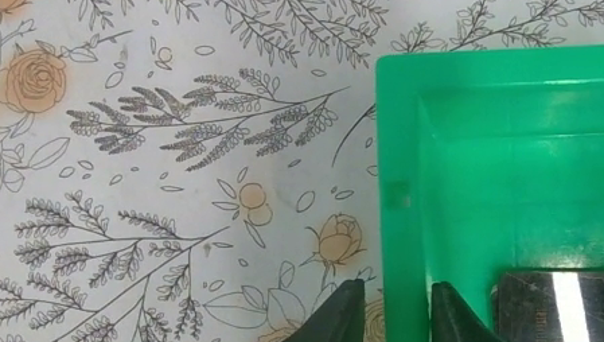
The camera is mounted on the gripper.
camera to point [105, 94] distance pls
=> 0.254 m
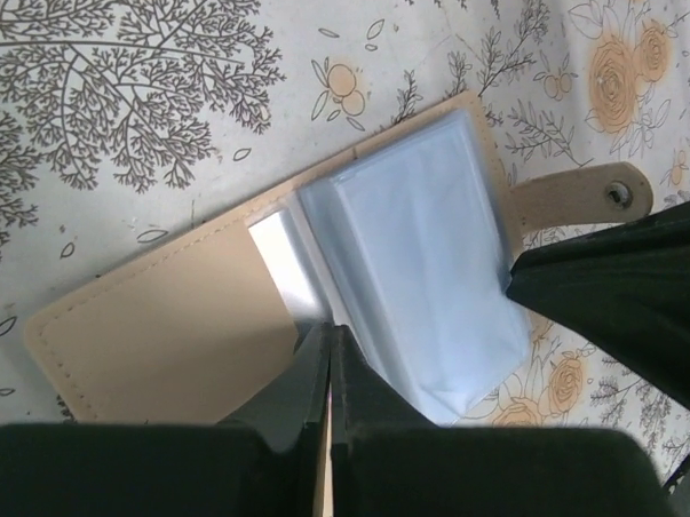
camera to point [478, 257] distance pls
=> 0.172 m
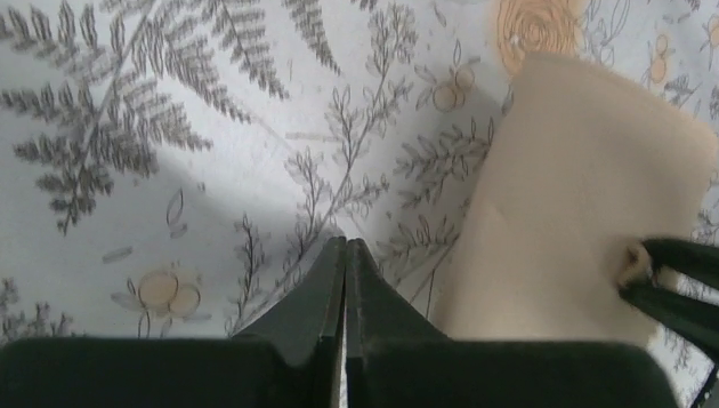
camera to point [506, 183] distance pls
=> 0.136 m
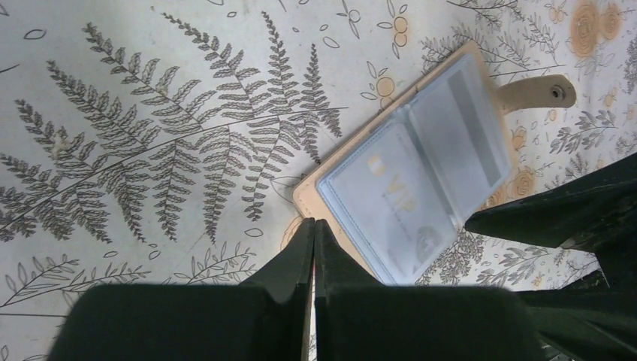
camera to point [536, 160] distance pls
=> 0.264 m
